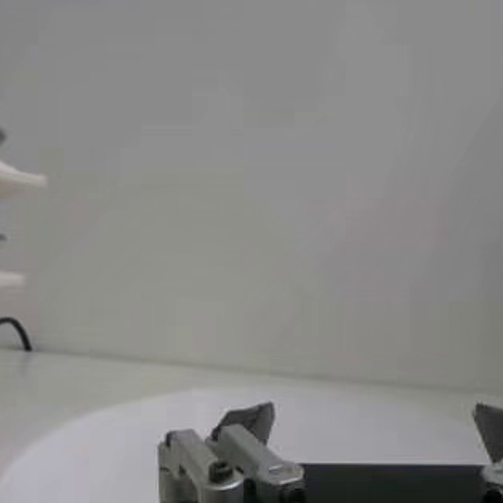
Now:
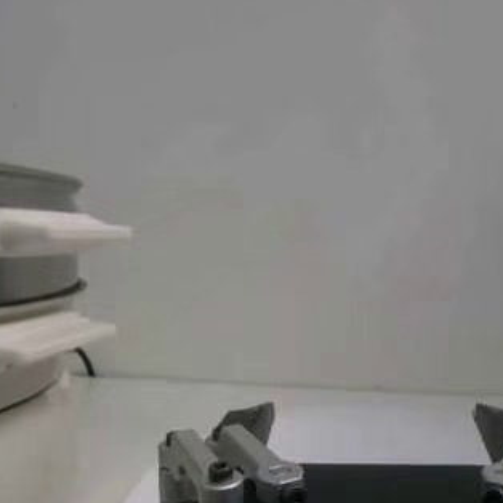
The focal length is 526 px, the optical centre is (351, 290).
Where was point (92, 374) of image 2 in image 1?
[28, 348]
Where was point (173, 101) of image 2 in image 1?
[128, 74]
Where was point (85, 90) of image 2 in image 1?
[38, 56]
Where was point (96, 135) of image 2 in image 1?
[47, 103]
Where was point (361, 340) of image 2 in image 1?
[307, 326]
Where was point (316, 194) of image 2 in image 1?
[268, 176]
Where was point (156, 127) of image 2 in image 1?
[109, 99]
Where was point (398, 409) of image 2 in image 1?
[336, 395]
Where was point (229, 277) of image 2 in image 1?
[176, 256]
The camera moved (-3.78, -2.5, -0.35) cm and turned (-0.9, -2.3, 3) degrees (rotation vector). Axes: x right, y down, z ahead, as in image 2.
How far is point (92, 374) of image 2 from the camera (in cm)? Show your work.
In image 1: (28, 348)
Lens distortion: small
Without the rotation = (28, 348) rotated by (0.9, 2.3, -3) degrees = (60, 354)
Shift in x = 60 - 92 = -32 px
Pixels from centre = 60 - 351 = -291 px
Depth = (focal length · move right - pixels from centre · move ahead) / shift = (526 · (-3.78) - (-291) · (-0.35)) / (-32) = (-1988.28 - 101.85) / (-32) = -2090.13 / (-32) = 65.3 cm
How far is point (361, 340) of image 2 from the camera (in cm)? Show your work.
In image 1: (307, 326)
Lens distortion: small
Without the rotation = (307, 326) rotated by (0.9, 2.3, -3) degrees = (330, 319)
Shift in x = 330 - 361 = -31 px
Pixels from centre = 330 - 351 = -21 px
Depth = (focal length · move right - pixels from centre · move ahead) / shift = (526 · (-3.78) - (-21) · (-0.35)) / (-31) = (-1988.28 - 7.35) / (-31) = -1995.63 / (-31) = 64.4 cm
